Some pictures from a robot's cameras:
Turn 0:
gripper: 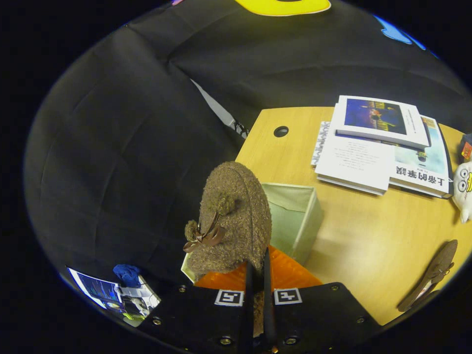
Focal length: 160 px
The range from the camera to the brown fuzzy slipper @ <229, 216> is 13.2 centimetres.
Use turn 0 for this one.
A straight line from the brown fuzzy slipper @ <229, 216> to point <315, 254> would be 30.5 centimetres long.
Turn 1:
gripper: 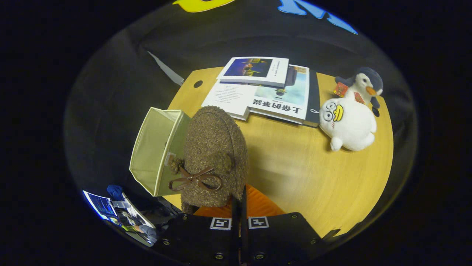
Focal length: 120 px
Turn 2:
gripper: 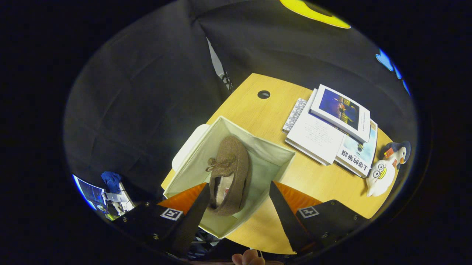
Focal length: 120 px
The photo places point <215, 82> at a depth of 83.8 centimetres.
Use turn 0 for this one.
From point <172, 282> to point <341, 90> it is 160.6 centimetres.
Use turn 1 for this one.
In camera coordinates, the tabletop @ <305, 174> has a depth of 30.1 centimetres.
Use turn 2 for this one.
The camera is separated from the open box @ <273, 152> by 27.8 centimetres.
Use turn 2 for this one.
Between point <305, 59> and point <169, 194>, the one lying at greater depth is point <305, 59>.
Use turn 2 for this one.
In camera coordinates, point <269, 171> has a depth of 37.0 centimetres.
